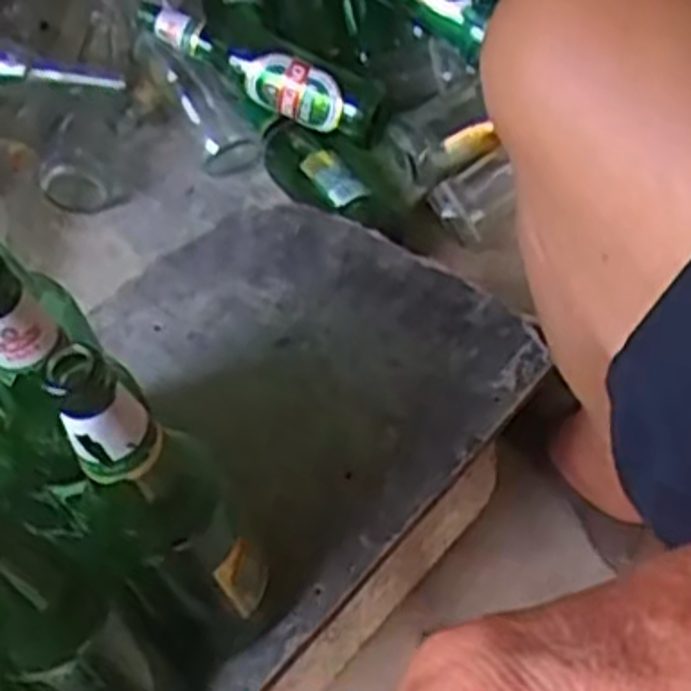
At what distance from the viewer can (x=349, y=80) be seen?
3.331ft

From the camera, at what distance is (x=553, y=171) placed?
46.1cm

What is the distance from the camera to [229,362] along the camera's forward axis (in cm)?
73.2

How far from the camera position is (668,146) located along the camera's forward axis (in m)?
0.420

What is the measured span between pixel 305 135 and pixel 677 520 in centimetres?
67.2

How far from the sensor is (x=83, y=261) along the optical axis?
1.075m

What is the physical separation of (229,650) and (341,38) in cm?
69.6

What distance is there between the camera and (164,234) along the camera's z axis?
1.081 metres

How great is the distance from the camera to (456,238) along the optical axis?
1.038 m

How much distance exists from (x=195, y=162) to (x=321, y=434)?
1.630 feet

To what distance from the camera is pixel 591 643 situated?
22.6cm

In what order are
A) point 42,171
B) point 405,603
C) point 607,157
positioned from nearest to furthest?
point 607,157 < point 405,603 < point 42,171

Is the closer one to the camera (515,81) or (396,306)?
(515,81)

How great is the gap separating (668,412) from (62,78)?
821 millimetres

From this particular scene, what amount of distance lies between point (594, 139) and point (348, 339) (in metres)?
0.339

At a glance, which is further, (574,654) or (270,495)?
(270,495)

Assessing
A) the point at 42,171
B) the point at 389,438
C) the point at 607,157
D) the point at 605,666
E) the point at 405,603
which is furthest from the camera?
the point at 42,171

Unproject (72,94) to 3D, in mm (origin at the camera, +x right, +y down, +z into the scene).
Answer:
(-282, -260, 1109)

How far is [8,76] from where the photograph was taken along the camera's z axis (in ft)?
3.576

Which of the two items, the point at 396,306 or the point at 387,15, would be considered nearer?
the point at 396,306

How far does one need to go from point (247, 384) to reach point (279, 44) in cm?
47.5

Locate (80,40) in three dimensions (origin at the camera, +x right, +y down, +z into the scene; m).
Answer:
(-0.302, -0.348, 1.218)

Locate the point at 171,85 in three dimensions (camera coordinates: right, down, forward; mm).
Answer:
(-179, -269, 1101)
